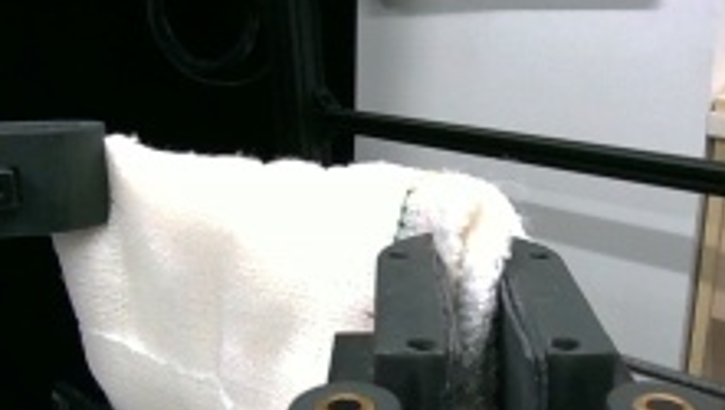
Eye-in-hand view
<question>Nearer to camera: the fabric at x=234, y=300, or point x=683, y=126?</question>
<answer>The fabric at x=234, y=300</answer>
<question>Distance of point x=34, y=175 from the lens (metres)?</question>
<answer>0.16 m</answer>
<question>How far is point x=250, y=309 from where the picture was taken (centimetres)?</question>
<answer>15 cm</answer>
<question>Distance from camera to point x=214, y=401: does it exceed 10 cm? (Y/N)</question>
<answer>Y</answer>
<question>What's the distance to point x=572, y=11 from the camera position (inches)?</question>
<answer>51 in</answer>
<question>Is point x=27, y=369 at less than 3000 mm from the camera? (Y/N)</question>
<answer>Y</answer>
